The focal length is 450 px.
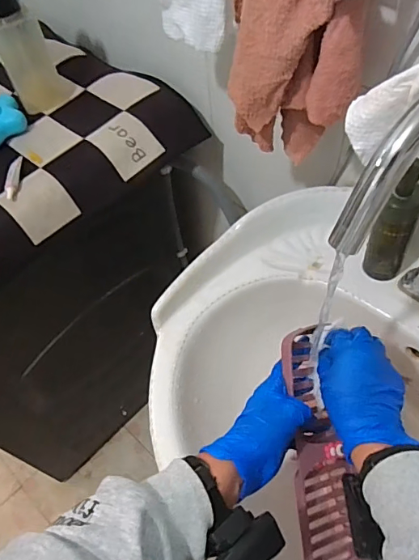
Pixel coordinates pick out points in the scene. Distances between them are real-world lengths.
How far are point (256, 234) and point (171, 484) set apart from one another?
0.365 m

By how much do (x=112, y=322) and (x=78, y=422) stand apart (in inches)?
10.91

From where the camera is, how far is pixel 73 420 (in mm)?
1005

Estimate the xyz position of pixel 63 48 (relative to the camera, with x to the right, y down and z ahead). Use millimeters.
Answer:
(-248, -393, 797)

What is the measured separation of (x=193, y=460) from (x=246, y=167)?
1.810 feet

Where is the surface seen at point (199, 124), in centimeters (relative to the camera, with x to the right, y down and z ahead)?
(-1.6, -24.8, 74.3)

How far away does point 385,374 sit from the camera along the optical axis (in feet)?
1.379

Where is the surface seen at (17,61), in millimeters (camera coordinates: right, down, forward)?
(-285, -323, 694)

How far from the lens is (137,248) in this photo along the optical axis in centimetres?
86.5

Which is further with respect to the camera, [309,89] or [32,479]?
[32,479]

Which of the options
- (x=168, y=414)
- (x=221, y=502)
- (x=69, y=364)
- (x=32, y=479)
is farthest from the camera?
(x=32, y=479)

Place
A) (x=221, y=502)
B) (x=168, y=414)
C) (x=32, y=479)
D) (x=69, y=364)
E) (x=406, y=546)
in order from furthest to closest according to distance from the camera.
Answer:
(x=32, y=479) > (x=69, y=364) > (x=168, y=414) > (x=221, y=502) > (x=406, y=546)

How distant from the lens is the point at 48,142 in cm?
70.4

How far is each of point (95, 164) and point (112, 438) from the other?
2.684 ft

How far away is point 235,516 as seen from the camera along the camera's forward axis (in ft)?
1.126

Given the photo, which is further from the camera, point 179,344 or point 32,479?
point 32,479

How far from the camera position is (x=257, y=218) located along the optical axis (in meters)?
0.624

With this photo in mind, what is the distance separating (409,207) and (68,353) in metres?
0.656

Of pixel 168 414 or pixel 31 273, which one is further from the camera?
pixel 31 273

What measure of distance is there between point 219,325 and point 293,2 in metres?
0.366

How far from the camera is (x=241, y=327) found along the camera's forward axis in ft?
2.002

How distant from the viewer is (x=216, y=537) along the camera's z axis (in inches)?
13.12

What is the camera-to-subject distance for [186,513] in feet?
1.092
